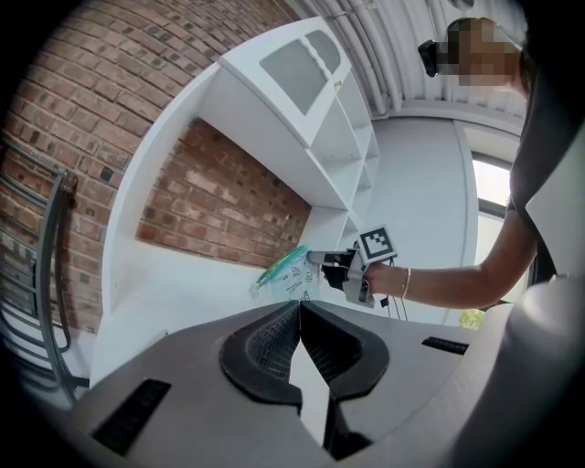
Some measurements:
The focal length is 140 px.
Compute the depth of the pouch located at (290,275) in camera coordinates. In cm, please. About 31.9 cm.
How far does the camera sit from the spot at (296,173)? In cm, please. About 51.2 cm.
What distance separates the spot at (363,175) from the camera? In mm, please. About 810 mm.
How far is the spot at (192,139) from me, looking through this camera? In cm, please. About 36.3 cm.
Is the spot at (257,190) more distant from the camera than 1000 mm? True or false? False.
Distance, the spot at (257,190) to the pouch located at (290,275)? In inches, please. About 18.1 in.
